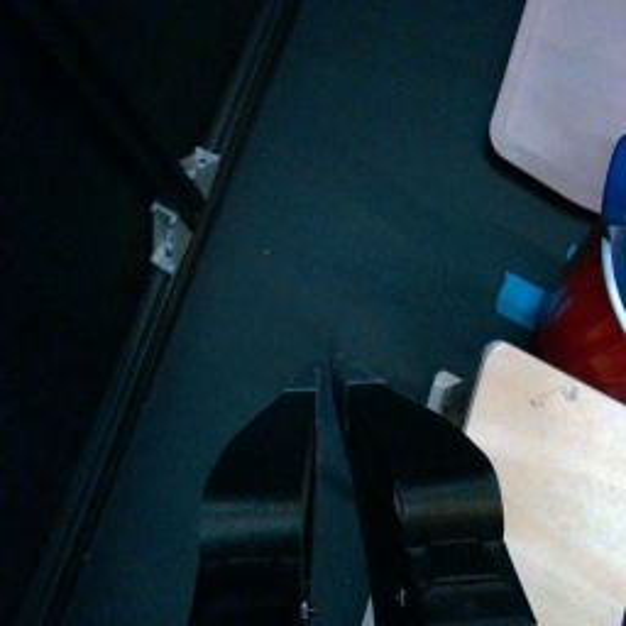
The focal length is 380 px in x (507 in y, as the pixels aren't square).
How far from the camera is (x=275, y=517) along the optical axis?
7.0 cm

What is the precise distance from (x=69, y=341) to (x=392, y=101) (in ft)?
0.896

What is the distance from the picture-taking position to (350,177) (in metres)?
0.304

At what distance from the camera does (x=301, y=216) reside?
30.3 centimetres

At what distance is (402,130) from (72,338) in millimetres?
267

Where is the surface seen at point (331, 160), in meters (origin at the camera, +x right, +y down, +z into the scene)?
(0.013, -0.095, 0.307)

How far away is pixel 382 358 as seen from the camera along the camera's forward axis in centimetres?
28.5

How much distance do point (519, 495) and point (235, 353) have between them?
0.202 meters

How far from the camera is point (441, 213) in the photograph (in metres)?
0.296

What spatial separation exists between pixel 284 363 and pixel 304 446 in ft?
0.672

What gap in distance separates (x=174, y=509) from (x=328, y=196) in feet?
0.701

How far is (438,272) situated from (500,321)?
0.052 meters

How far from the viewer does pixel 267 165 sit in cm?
31.0

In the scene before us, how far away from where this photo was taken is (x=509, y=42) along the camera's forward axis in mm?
312

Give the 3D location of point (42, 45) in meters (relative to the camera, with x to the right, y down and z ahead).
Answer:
(-0.127, -0.096, 0.176)

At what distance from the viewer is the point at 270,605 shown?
0.065m

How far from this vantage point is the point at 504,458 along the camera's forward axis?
0.160 meters

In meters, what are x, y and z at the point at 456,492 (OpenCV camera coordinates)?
(0.026, 0.025, 0.071)
